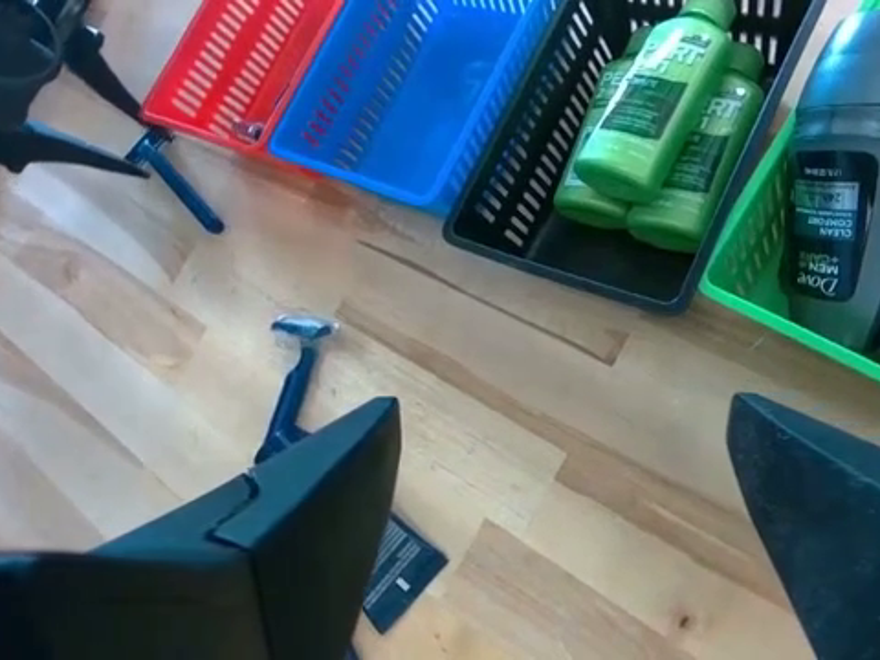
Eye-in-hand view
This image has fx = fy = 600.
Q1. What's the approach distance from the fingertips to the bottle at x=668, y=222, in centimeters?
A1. ~15.3 cm

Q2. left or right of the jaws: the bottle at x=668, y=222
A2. right

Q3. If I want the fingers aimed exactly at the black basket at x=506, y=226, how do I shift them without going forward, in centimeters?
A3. 1.8 cm to the left, 0.2 cm up

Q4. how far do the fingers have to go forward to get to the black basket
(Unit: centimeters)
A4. ~18.3 cm

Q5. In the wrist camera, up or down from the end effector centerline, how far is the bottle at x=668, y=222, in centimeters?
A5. 0.9 cm up

